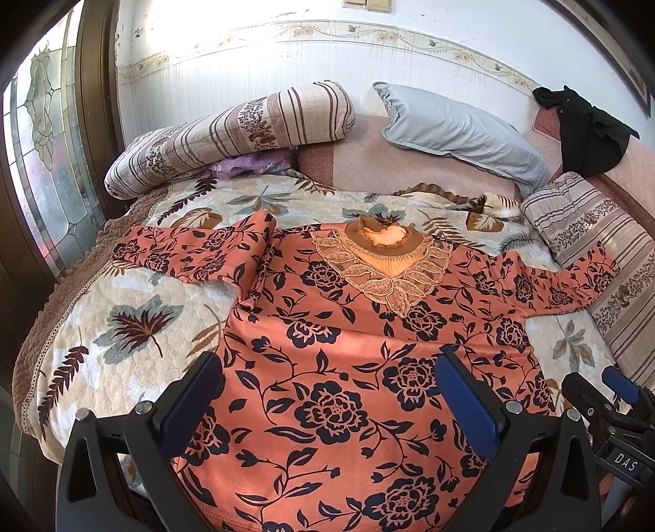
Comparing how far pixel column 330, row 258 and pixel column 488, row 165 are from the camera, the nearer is pixel column 330, row 258.
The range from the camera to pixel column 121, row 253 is 410 mm.
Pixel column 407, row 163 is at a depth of 629 mm.
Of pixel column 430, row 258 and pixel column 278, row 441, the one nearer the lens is pixel column 278, row 441.
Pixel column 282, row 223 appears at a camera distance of 509 mm.
